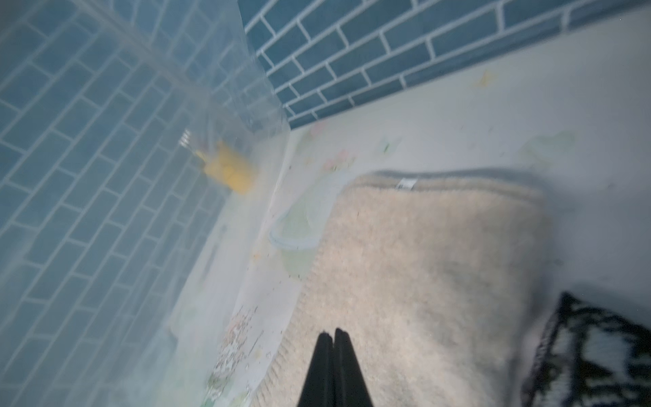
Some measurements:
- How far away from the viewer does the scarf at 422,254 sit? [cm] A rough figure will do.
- Approximately 22 cm.
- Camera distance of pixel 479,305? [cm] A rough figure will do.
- 17 cm or so.
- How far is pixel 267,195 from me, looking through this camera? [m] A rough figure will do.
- Roughly 0.55 m from the viewpoint.
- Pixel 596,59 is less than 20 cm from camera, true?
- no
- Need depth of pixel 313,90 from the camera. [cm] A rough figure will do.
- Maybe 52 cm.
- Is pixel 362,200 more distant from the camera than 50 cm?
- no
